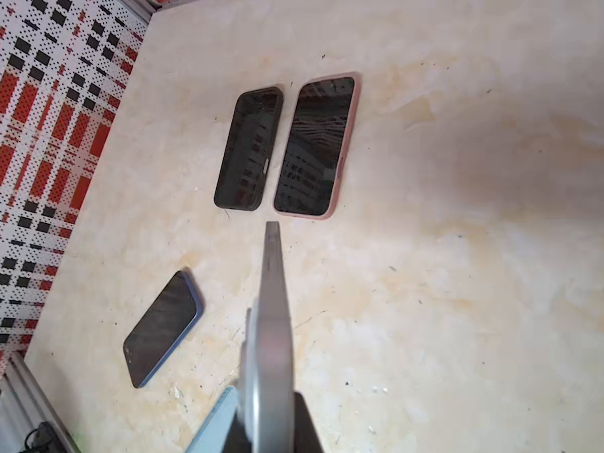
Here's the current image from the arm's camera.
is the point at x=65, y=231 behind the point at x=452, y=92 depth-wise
yes
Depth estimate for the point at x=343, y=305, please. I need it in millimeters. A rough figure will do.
323
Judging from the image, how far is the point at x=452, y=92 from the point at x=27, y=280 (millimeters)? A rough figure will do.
787
